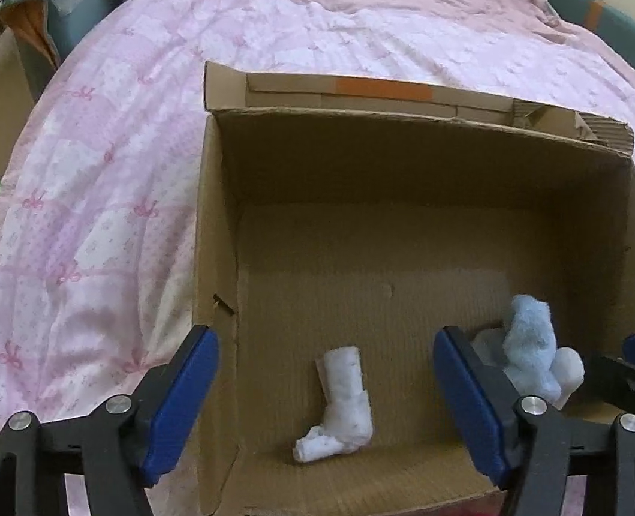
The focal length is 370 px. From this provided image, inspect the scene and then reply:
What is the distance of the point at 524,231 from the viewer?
273 mm

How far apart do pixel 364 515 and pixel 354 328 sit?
5.21 inches

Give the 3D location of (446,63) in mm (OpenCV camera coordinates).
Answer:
(213, -319, 522)

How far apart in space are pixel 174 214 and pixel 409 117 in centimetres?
20.9

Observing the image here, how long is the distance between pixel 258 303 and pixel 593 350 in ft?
0.86

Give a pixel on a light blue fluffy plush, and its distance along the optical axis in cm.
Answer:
(531, 351), 18.6 cm

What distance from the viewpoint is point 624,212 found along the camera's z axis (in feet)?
0.65

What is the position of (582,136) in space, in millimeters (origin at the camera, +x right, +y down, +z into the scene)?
(222, -97, 238)

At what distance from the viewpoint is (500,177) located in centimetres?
22.5

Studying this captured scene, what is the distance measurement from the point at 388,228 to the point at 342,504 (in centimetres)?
18.7

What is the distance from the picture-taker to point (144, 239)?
0.900ft

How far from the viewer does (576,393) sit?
0.23m

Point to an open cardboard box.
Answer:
[216,243]

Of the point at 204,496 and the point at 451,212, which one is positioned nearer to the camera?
the point at 204,496

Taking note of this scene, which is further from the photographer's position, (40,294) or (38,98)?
(38,98)

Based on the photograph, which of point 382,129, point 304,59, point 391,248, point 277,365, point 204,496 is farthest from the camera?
point 304,59

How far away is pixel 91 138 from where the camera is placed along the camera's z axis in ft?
0.95

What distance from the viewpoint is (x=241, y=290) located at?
0.24 meters

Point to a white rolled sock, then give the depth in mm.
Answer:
(342,411), 201 mm

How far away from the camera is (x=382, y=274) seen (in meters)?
0.25
